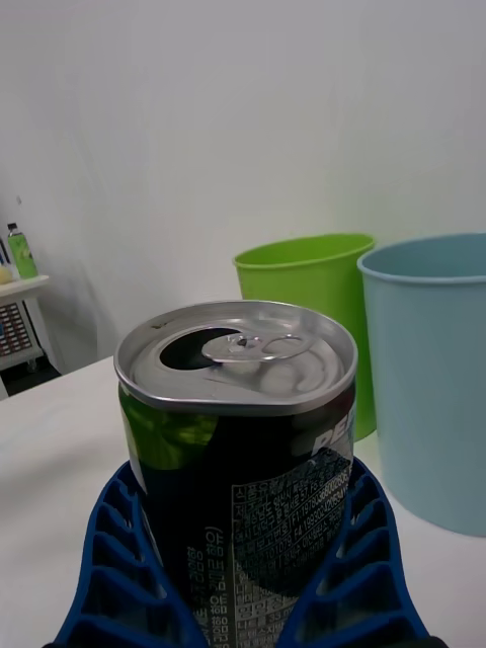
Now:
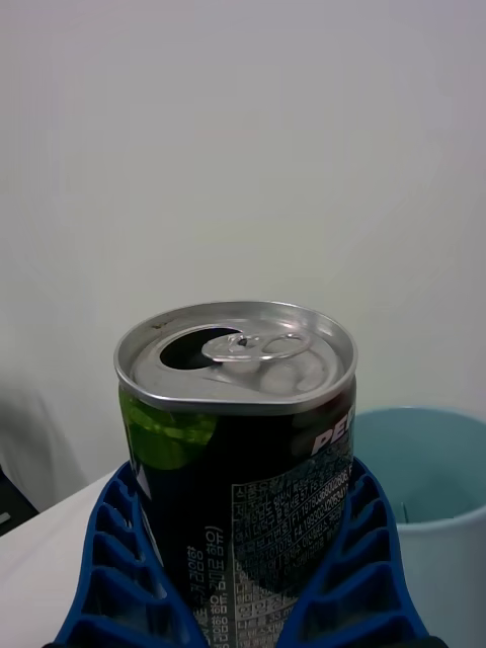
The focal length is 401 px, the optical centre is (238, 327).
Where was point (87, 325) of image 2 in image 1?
[141, 197]
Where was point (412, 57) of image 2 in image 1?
out of view
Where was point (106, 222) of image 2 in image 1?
[170, 74]
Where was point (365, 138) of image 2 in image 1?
out of view
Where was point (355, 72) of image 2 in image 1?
out of view
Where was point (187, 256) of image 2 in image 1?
[256, 102]
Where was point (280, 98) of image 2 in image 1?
out of view
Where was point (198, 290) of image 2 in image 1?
[264, 139]
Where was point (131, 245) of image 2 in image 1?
[194, 98]
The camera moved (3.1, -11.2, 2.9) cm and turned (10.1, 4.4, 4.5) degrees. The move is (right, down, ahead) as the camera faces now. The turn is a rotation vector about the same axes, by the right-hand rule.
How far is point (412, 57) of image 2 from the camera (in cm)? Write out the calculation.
Same point in image 1: out of view, so can't triangulate
Depth ≈ 30.7 cm
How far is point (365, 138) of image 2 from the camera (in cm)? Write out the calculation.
Same point in image 1: out of view, so can't triangulate
Depth ≈ 35.0 cm
